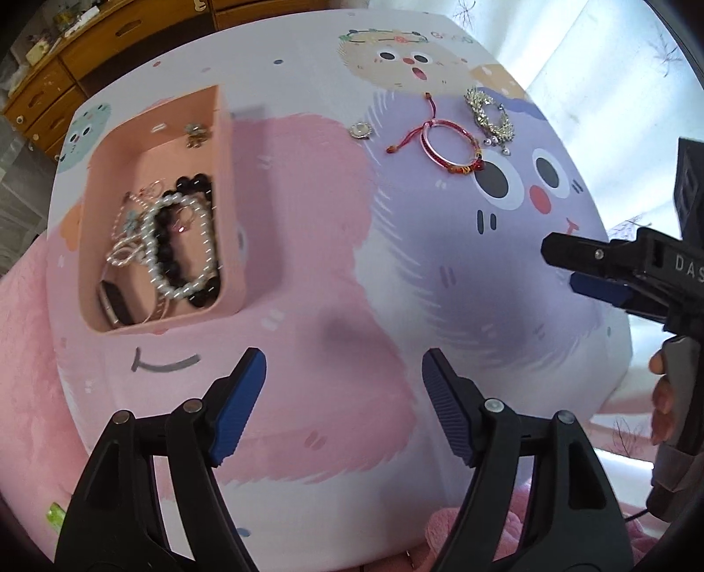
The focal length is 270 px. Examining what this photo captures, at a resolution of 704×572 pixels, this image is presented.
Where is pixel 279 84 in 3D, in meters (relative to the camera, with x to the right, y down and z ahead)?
(-0.067, -0.194, 0.217)

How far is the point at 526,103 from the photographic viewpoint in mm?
255

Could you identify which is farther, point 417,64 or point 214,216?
point 417,64

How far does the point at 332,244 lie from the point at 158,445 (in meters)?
0.16

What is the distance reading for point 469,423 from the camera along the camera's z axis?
65 millimetres

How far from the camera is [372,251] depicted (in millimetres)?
192

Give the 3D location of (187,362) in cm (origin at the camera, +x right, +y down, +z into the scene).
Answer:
(-11.4, 6.2, 16.4)

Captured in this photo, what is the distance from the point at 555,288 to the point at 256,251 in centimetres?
26.7

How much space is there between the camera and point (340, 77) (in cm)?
22.5

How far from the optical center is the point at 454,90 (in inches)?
9.38

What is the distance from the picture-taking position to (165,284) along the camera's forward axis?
15.2cm

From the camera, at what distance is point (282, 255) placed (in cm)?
18.5

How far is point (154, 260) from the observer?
0.511 feet

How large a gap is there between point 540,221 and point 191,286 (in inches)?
12.13

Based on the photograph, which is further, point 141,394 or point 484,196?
point 484,196

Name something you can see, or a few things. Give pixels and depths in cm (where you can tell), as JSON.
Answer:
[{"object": "red string bracelet", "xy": [445, 148]}, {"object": "cartoon mat", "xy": [308, 247], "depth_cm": 18.8}]

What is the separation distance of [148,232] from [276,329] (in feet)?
0.40

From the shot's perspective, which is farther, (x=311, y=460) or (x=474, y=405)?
(x=311, y=460)
